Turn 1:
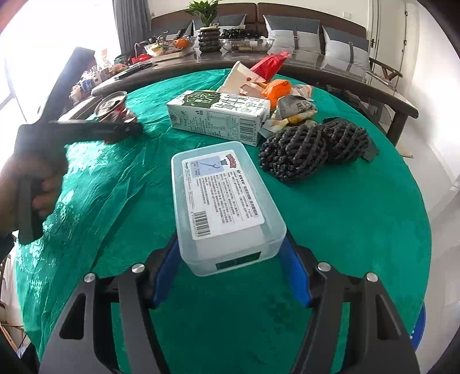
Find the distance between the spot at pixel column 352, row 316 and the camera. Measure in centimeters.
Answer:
4.9
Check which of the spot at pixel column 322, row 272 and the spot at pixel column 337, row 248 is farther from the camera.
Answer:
spot at pixel column 337, row 248
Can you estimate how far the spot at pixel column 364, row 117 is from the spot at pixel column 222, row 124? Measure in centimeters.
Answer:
29.1
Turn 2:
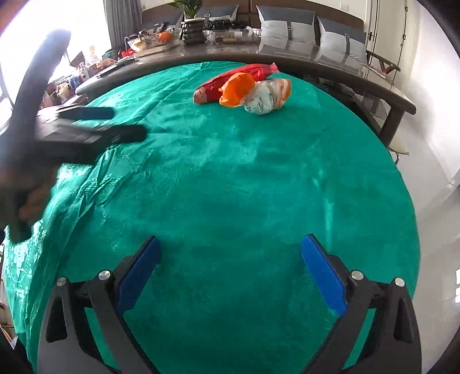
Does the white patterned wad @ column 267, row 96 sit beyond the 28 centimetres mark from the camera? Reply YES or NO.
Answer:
NO
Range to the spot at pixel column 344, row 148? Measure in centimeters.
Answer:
17.2
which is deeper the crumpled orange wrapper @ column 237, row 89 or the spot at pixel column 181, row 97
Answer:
spot at pixel column 181, row 97
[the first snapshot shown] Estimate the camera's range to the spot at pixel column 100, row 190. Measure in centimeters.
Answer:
15.3
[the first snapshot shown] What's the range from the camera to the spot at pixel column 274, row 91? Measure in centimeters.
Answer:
19.3
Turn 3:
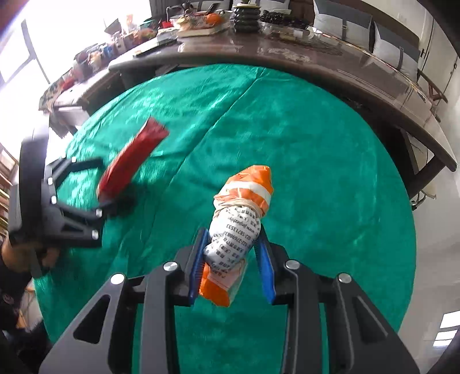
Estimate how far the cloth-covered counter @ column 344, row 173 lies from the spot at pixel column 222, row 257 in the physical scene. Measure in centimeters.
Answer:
19.7
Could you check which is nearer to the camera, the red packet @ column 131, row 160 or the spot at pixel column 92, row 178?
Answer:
red packet @ column 131, row 160
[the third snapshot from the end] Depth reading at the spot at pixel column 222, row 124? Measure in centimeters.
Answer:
18.0
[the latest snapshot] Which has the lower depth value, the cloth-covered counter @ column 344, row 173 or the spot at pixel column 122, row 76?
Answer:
cloth-covered counter @ column 344, row 173
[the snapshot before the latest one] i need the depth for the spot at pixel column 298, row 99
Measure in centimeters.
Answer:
24.1
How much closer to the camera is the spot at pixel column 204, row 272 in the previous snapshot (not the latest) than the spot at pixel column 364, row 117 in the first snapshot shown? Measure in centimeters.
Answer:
14.7
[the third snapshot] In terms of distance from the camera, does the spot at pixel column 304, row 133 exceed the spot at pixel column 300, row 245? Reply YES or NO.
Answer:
YES
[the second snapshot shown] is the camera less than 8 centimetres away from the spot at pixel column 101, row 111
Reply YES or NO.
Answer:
NO
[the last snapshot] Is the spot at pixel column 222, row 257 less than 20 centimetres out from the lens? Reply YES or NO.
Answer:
YES
